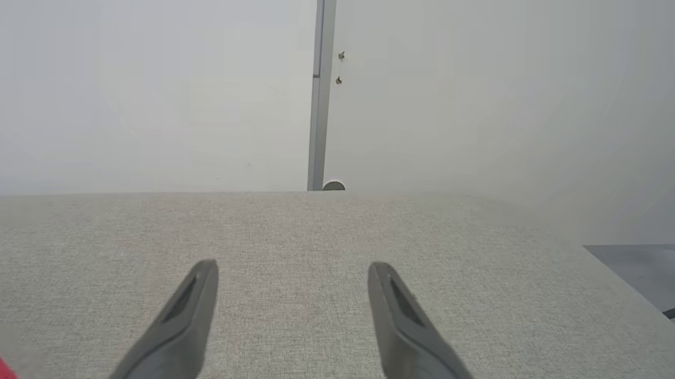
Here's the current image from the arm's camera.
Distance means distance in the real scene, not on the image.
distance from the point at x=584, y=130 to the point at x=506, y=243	54.3 centimeters
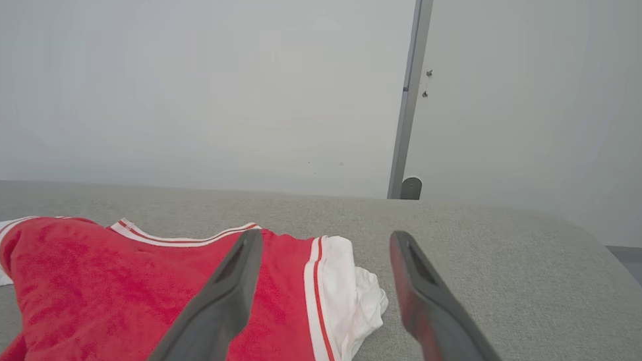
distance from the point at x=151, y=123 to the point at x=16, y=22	25.5 centimeters
